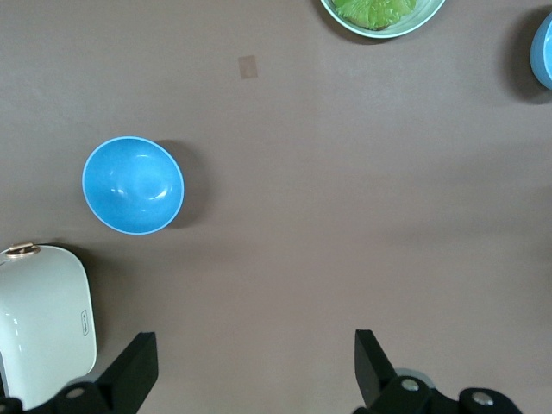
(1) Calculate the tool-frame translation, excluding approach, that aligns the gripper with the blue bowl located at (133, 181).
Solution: left 204 mm; up 76 mm
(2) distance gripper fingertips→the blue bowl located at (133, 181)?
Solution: 398 mm
